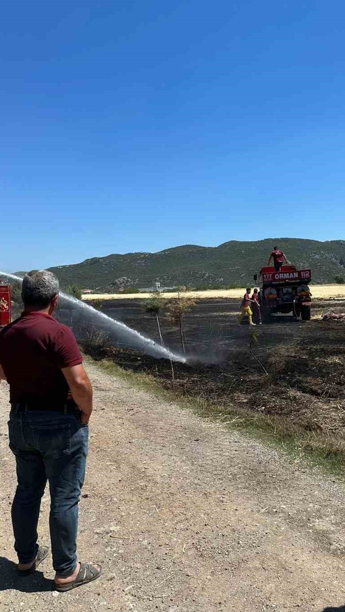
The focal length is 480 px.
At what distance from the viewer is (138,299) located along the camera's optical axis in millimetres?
64196

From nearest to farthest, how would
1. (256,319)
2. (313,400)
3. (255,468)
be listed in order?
(255,468) → (313,400) → (256,319)

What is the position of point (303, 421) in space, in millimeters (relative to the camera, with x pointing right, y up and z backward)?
(1990, -1756, -7258)

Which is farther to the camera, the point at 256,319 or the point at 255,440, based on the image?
the point at 256,319

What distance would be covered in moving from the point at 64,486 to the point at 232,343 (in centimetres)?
1472

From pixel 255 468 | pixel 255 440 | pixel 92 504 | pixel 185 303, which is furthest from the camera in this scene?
pixel 185 303

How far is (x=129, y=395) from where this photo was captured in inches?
362

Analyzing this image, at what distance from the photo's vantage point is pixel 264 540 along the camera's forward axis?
373 cm

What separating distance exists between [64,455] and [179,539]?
1.40m

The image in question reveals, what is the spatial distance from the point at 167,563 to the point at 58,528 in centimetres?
90

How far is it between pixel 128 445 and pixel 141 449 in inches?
9.9

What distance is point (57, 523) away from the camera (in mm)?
3033

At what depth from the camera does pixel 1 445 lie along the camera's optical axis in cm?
627

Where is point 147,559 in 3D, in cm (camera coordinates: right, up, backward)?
(-18, -184, -349)

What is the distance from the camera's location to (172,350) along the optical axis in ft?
55.5

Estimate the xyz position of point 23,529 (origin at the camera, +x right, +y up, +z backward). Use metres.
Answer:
(-0.98, -1.47, -3.17)

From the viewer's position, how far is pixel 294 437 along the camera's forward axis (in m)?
6.31

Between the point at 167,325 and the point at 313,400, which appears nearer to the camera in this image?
the point at 313,400

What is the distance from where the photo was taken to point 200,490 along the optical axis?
475cm

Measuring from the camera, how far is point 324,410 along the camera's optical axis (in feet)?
26.4

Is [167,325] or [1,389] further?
[167,325]

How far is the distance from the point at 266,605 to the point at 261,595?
93mm

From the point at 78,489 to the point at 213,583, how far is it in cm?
110
